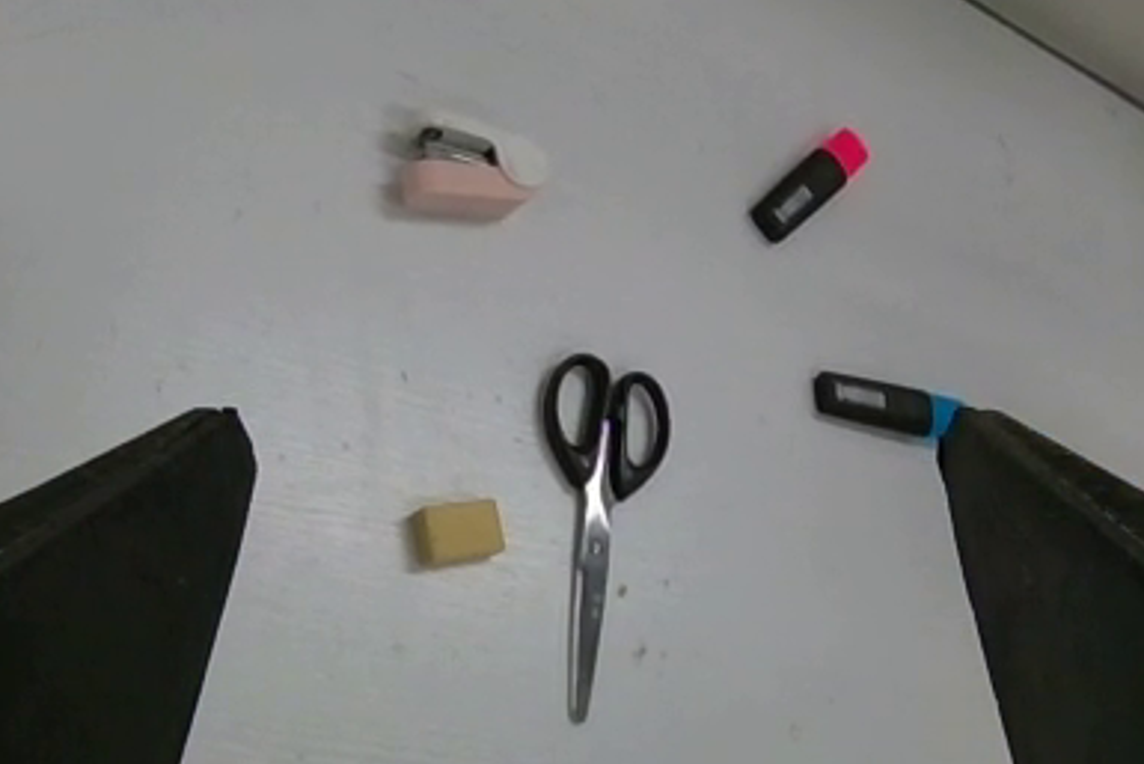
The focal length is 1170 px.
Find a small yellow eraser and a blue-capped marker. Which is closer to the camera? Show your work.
Small yellow eraser: at (459, 533), depth ≈ 45.3 cm
Blue-capped marker: at (854, 399), depth ≈ 61.0 cm
Comparison: 45.3 < 61.0
Closer: small yellow eraser
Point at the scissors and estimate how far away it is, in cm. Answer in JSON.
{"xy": [595, 459], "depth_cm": 51.0}
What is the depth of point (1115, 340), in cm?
80.7
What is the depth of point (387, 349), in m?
0.48
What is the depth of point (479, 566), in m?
0.47
